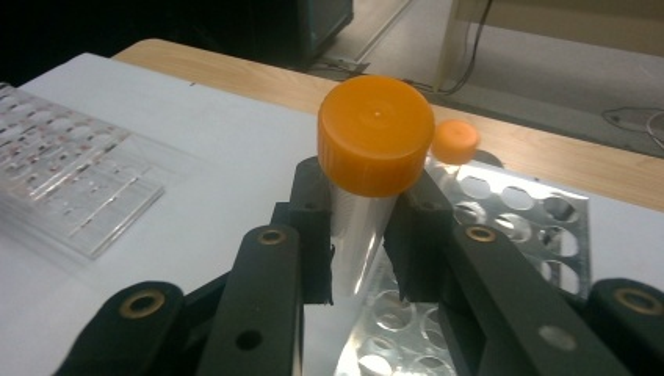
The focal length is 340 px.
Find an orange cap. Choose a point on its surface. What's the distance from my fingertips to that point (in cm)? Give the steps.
Where the fingertips would meet: pixel (358, 207), depth ≈ 11.2 cm
Orange cap: pixel (375, 113), depth ≈ 6.2 cm
Forward = object depth − fingertip depth = 6.2 − 11.2 = -5.0 cm
Right of the fingertips ≈ -0.1 cm
Down from the fingertips ≈ -2.0 cm
Straight-line distance = √(forward² + right² + down²) = √((-5.0)² + (-0.1)² + (-2.0)²) = 5.4 cm
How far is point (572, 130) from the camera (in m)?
1.397
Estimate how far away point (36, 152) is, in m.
0.246
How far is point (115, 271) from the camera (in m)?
0.259
